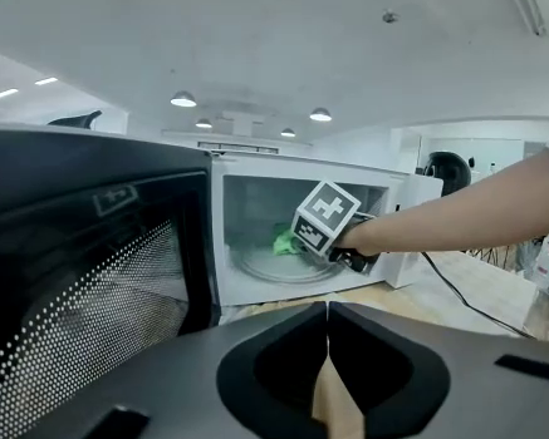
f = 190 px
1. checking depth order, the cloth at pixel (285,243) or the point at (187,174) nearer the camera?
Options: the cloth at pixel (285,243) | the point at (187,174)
the point at (187,174)
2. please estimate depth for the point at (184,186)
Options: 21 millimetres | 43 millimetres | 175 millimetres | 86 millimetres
175 millimetres
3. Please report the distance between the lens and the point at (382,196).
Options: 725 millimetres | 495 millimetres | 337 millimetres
337 millimetres
